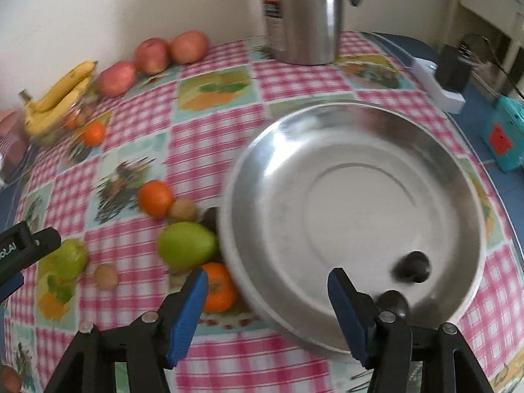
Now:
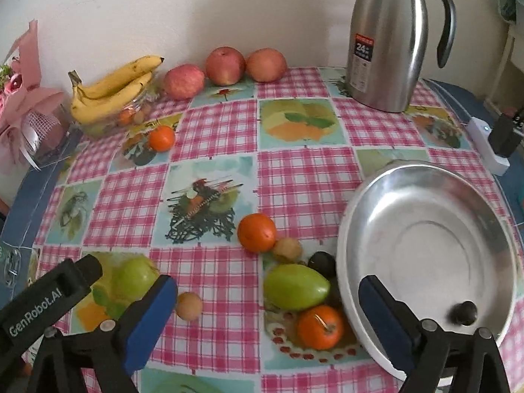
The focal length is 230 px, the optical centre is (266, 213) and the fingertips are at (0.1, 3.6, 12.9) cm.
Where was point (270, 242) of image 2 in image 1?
[164, 205]
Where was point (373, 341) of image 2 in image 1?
[266, 300]
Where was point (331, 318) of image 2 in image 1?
[218, 274]
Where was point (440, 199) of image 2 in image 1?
[368, 138]
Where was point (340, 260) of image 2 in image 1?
[223, 211]
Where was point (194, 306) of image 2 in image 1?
[109, 277]
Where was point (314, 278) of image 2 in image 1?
[197, 233]
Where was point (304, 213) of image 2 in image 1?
[207, 174]
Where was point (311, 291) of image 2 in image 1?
[192, 247]
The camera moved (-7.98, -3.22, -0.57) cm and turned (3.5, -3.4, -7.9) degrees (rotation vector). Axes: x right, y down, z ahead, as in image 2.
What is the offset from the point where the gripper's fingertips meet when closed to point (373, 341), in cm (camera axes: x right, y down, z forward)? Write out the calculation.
Same point in image 1: (266, 300)
Lens distortion: too large to triangulate
Estimated depth ≈ 13.7 cm
Right of the camera ≈ 7.9 cm
Down from the camera ≈ 9.4 cm
From the fingertips = (right, down, depth) - fingertips = (7.9, 9.4, 13.7) - (0.1, 3.6, 12.9) = (7.8, 5.8, 0.8) cm
Would closing now pinch that exact spot? no
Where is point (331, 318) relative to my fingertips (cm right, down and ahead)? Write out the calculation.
Same point in image 1: (218, 274)
Lens distortion: too large to triangulate
Estimated depth ≈ 15.3 cm
Right of the camera ≈ 4.8 cm
Down from the camera ≈ 7.8 cm
From the fingertips = (right, down, depth) - fingertips = (4.8, 7.8, 15.3) - (0.1, 3.6, 12.9) = (4.7, 4.2, 2.4) cm
Would closing now pinch that exact spot? no
